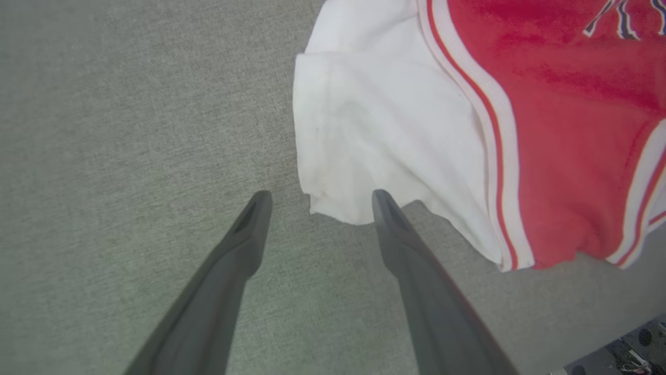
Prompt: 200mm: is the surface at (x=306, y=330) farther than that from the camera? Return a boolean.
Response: False

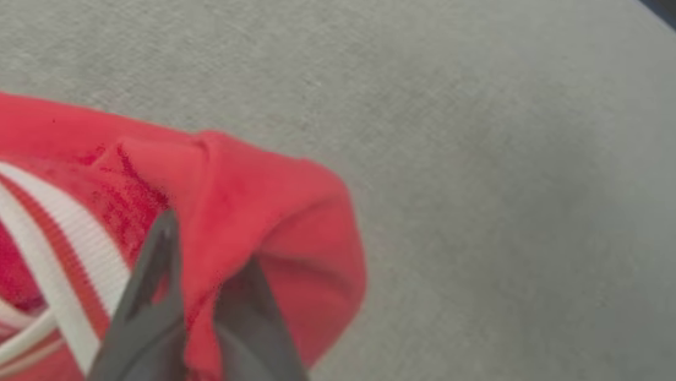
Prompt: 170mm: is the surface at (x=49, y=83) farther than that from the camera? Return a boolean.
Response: True

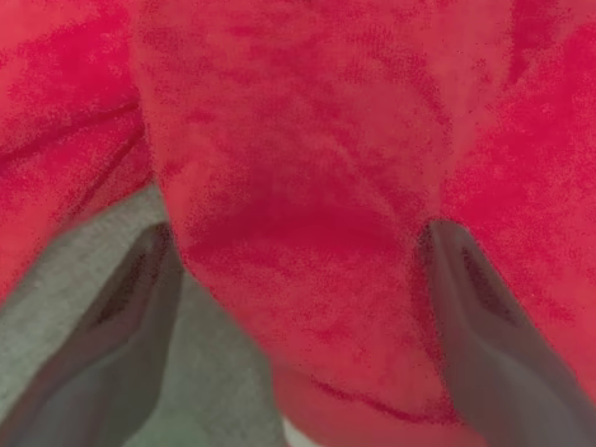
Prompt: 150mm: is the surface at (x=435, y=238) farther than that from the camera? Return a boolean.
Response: False

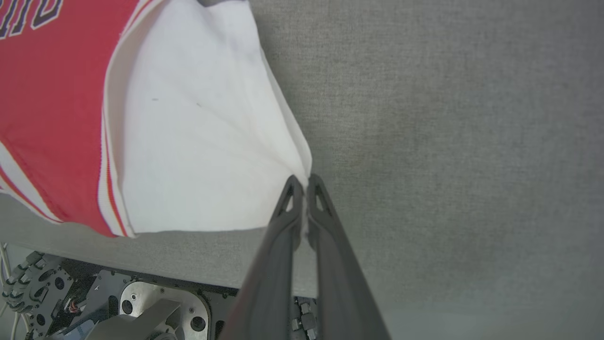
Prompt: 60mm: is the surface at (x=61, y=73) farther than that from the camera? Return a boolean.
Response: True

